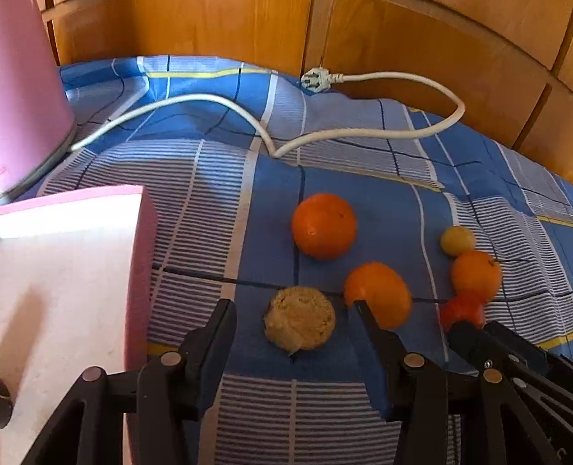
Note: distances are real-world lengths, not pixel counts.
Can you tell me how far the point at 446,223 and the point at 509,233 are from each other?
85 millimetres

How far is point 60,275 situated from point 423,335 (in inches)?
8.98

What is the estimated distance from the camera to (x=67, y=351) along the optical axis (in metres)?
0.104

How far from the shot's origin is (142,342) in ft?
0.365

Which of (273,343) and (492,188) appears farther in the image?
(492,188)

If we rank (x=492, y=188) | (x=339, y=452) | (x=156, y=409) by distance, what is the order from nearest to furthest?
(x=156, y=409), (x=339, y=452), (x=492, y=188)

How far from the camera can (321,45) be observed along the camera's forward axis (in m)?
0.281

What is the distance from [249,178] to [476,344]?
0.575 ft

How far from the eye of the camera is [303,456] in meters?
0.097

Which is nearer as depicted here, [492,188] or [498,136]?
[492,188]

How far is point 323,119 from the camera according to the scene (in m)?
0.266

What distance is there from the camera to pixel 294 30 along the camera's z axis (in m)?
0.264

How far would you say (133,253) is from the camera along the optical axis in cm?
11.5

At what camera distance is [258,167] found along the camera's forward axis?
18.9 centimetres

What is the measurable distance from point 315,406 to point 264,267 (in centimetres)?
8.3

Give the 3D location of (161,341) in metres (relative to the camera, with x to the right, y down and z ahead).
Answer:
(-0.064, 0.055, 0.123)

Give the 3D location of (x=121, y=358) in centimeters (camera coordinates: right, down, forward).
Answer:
(-6.4, 4.9, 8.6)

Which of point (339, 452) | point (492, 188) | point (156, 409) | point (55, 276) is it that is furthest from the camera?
point (492, 188)

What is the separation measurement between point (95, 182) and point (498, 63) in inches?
19.71

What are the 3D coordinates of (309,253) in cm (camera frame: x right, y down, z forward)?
(1.3, 1.2, 15.9)

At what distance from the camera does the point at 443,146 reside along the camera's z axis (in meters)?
0.278

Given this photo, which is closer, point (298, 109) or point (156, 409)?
point (156, 409)

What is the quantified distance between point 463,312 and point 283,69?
323 millimetres
